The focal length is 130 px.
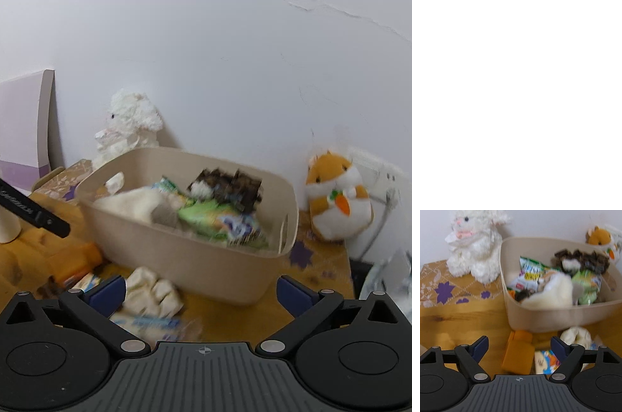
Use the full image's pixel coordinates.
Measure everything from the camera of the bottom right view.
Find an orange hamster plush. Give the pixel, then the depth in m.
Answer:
(599, 235), 0.351 m

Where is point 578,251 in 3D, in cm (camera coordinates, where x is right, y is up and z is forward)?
(13.4, 13.7, 26.7)

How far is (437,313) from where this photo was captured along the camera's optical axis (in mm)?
290

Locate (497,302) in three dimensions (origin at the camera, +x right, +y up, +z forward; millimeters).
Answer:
(-59, 21, 323)

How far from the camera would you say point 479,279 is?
1.059ft

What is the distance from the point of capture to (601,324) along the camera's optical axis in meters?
0.32

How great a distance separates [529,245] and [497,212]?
4.52 inches

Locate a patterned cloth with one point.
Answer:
(449, 286)

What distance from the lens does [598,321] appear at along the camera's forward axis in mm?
321

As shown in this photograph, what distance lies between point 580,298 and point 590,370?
26.5cm

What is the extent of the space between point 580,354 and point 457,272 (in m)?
0.36

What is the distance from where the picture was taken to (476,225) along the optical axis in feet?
0.78

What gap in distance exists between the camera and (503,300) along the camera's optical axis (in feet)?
1.07

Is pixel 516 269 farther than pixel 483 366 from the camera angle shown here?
Yes

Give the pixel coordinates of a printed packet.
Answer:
(547, 361)

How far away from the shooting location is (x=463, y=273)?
345 mm

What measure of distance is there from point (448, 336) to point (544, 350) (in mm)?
214

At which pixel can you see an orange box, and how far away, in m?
[518, 354], 0.224 m

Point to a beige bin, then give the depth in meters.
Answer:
(564, 314), 0.204 meters

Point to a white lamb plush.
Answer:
(477, 244)

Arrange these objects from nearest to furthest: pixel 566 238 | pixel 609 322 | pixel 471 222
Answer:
pixel 471 222, pixel 609 322, pixel 566 238

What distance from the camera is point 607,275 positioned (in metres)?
0.31

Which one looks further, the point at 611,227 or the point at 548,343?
the point at 611,227
